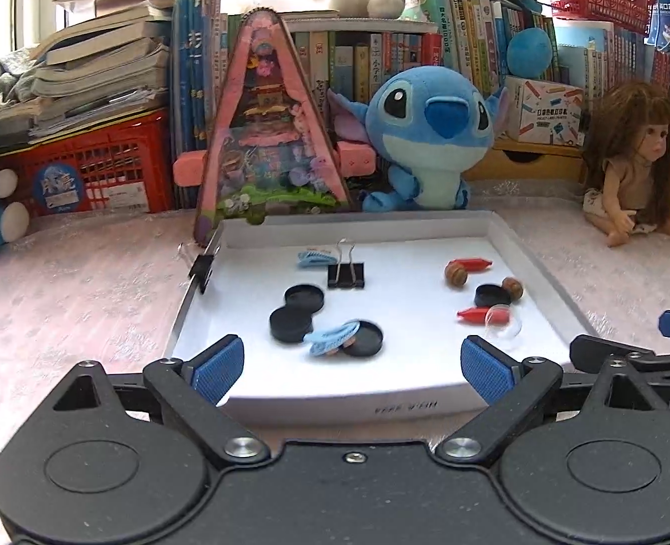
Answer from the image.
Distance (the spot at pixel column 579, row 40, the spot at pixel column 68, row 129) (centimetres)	79.8
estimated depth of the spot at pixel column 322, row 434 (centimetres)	21.2
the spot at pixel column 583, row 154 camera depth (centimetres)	46.1
